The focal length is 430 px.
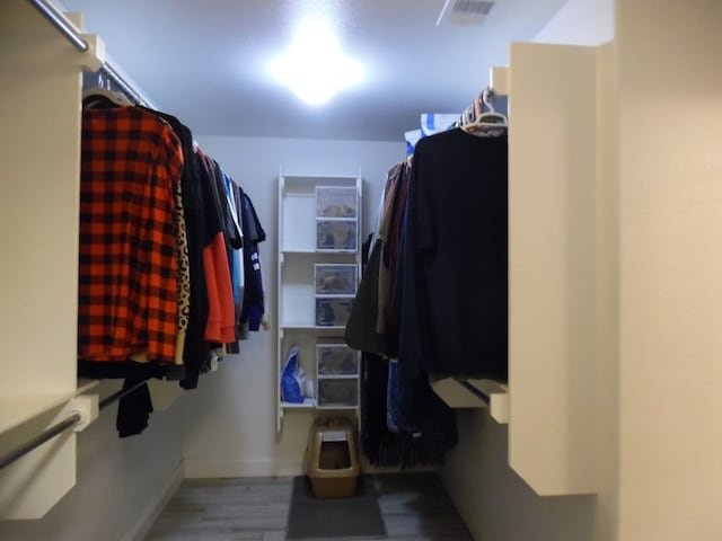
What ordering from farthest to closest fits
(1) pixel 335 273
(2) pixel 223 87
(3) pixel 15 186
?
1. (1) pixel 335 273
2. (2) pixel 223 87
3. (3) pixel 15 186

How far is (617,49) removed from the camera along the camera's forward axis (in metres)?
1.11

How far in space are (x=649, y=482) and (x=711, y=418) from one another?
236mm

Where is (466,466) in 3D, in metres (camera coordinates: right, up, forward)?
(0.59, -1.10, 2.38)

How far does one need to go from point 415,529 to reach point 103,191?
7.18 feet

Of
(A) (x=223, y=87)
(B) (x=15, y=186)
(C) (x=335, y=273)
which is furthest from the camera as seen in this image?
(C) (x=335, y=273)

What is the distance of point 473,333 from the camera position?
1.31 meters

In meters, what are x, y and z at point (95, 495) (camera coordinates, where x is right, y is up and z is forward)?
(-1.10, -0.93, 1.77)

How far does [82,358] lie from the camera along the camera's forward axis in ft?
3.84

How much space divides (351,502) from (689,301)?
212 cm

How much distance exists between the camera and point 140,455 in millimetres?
2221

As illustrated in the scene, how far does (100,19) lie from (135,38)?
141 millimetres

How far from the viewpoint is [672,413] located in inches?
43.4

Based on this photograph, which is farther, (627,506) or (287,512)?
(287,512)

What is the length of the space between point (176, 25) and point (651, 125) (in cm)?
160

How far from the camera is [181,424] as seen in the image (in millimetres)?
2816

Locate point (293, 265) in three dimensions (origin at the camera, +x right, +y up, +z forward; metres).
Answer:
(-0.46, 0.03, 2.89)

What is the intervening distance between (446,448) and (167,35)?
86.7 inches

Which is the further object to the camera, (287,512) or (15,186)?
(287,512)

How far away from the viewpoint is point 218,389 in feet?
9.40

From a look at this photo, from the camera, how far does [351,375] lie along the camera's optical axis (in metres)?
2.69

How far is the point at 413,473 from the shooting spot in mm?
2885

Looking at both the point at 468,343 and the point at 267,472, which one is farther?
the point at 267,472
